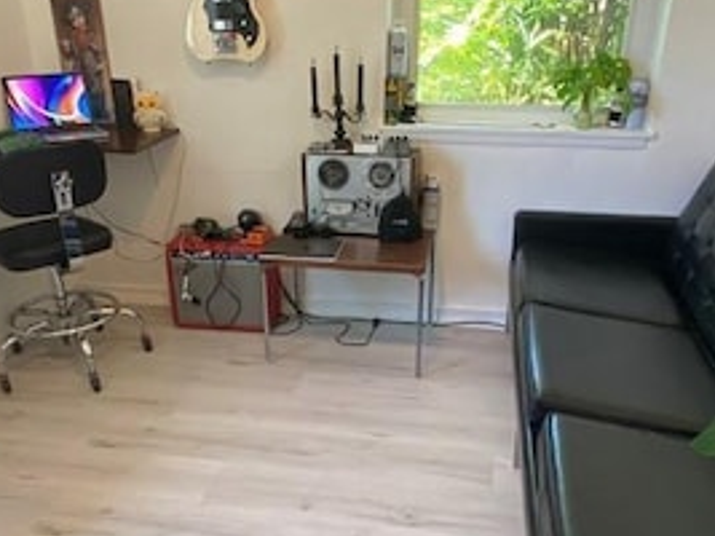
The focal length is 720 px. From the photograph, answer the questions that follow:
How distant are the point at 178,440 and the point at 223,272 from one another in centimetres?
87

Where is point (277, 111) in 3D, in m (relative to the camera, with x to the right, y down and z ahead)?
(-0.33, -0.63, 3.00)

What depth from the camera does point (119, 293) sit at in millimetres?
3382

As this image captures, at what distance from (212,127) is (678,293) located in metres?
1.92

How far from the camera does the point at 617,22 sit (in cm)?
280

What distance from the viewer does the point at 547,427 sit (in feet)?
5.45

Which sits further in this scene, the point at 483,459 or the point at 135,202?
the point at 135,202

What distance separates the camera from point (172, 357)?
9.50 ft

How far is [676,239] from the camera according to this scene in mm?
2591

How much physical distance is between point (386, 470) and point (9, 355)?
66.4 inches

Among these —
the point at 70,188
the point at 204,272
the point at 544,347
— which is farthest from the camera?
the point at 204,272

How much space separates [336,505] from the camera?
2067mm

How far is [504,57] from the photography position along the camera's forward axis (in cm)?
291

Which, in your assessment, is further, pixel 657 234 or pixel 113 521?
pixel 657 234

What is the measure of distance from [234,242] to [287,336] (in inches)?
18.0

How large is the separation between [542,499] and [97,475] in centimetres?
138

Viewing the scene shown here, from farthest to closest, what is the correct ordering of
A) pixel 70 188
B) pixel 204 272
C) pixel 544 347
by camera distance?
pixel 204 272 > pixel 70 188 > pixel 544 347

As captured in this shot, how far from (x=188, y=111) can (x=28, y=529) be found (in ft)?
5.81

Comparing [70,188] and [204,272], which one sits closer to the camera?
[70,188]

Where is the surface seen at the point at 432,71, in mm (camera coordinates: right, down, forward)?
(301, -787, 2972)

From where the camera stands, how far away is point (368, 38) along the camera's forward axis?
9.33 feet

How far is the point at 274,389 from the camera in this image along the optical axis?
2667mm

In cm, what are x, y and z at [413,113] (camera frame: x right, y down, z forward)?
(22, -61, 295)
